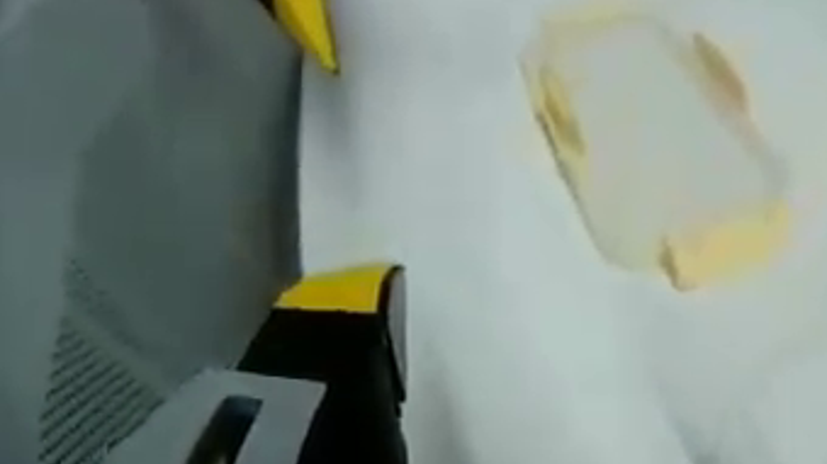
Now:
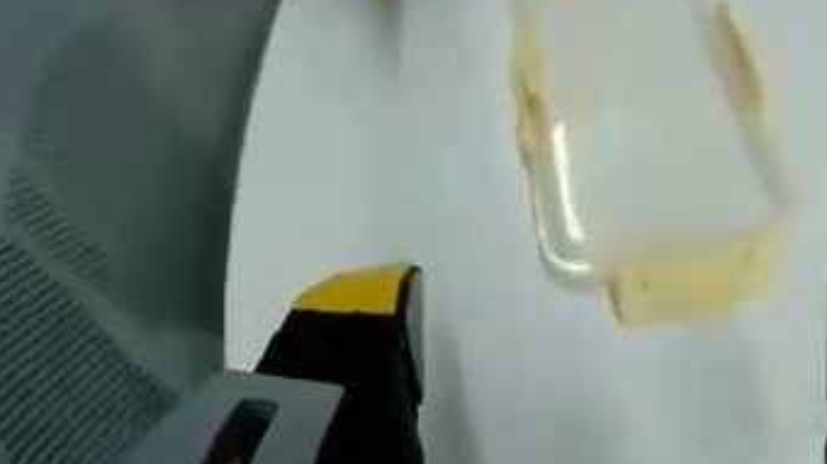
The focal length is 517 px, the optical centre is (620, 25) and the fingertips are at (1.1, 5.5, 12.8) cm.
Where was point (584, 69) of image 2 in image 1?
[596, 97]
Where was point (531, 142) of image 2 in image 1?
[571, 159]
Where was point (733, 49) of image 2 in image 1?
[713, 66]
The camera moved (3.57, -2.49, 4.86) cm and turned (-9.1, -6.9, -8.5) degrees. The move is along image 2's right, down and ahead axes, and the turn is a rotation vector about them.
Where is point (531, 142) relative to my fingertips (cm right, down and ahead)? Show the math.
Match in image 1: (571, 159)
Lens distortion: small
Corrected for the turn = (571, 159) rotated by (9.1, 6.9, 8.5) degrees = (621, 70)
Parallax in x = 621 − 531 = 90 px
Pixels from centre = 621 − 620 = 1 px
Depth = (focal length × move right − pixels from centre × move ahead) / parallax = (517 × 3.57 − 1 × 4.86) / 90 = (1845.69 − 4.86) / 90 = 1840.83 / 90 = 20.5 cm
Right of the camera = (x − centre x) × depth / focal length = (531 − 620) × 20.5 / 517 = -3.5 cm
Down from the camera = (y − centre y) × depth / focal length = (142 − 25) × 20.5 / 517 = 4.6 cm
Offset = (right, down, depth) − fingertips = (-3.5, 4.6, 20.5) − (1.1, 5.5, 12.8) = (-4.6, -0.9, 7.7) cm
Between the fingers? no
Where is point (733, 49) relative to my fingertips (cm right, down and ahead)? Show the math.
Match in image 1: (713, 66)
Lens distortion: small
Corrected for the turn = (713, 66) rotated by (9.1, 6.9, 8.5) degrees = (777, 2)
Parallax in y = 2 − 49 = -47 px
Pixels from centre = 2 − 25 = -23 px
Depth = (focal length × move down − pixels from centre × move ahead) / parallax = (517 × (-2.49) − (-23) × 4.86) / (-47) = (-1287.33 − (-111.78)) / (-47) = -1175.55 / (-47) = 25.0 cm
Right of the camera = (x − centre x) × depth / focal length = (733 − 620) × 25.0 / 517 = 5.5 cm
Down from the camera = (y − centre y) × depth / focal length = (49 − 25) × 25.0 / 517 = 1.2 cm
Offset = (right, down, depth) − fingertips = (5.5, 1.2, 25.0) − (1.1, 5.5, 12.8) = (4.4, -4.3, 12.2) cm
Between the fingers? no
